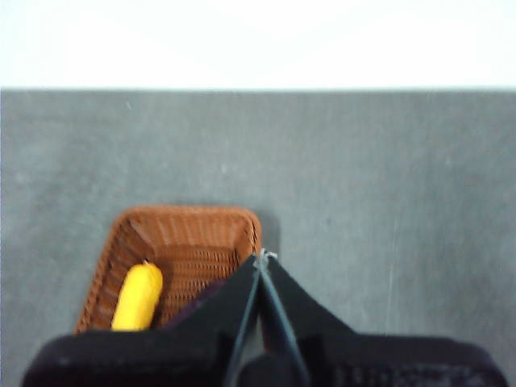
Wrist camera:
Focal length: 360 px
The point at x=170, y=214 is 0.06 m above the table.
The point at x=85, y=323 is 0.06 m above the table.
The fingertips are 0.34 m off the table.
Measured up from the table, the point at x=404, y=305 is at 0.00 m.
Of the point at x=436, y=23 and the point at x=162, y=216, the point at x=436, y=23 is higher.
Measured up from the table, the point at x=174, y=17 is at 0.15 m.
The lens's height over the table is 0.46 m.
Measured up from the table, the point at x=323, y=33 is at 0.12 m.
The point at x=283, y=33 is 0.12 m above the table.
